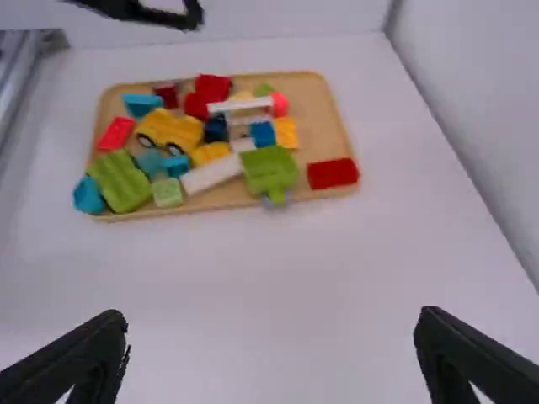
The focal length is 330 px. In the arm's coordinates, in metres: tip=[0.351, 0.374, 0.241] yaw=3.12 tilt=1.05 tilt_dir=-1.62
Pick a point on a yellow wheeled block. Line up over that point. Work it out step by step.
Yellow wheeled block: at (170, 131)
Spot straight below the gripper: (260, 400)
Error right in the picture: about -0.137 m
Error up in the picture: about 0.338 m
Picture right, in the arm's axes = (cos(yaw), sin(yaw)) = (cos(3.12), sin(3.12)) = (-1.000, 0.022)
Picture up, in the arm's axes = (-sin(yaw), cos(yaw)) = (-0.022, -1.000)
Move = error right * picture right + error up * picture up = -0.137 * (-1.000, 0.022) + 0.338 * (-0.022, -1.000) = (0.130, -0.341) m
New position = tip + move = (0.351, 0.374) + (0.130, -0.341) = (0.481, 0.033) m
Length of the move = sqrt(0.130^2 + (-0.341)^2) = 0.365 m
Already lined up (within 0.02 m)? 0.365 >= 0.02, so no
